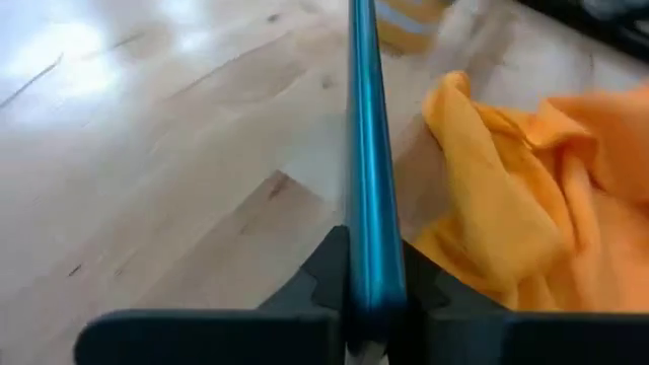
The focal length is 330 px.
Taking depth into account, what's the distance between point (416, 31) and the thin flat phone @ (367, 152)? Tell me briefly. roughly 29.5 centimetres
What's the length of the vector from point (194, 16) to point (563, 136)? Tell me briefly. Roughly 31.4 centimetres in a straight line.
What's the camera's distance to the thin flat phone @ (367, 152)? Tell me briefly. Somewhere near 8.3 centimetres.
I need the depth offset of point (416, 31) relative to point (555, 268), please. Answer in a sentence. Point (416, 31) sits 14.3 centimetres further back.
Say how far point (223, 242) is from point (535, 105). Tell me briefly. 33.6 centimetres
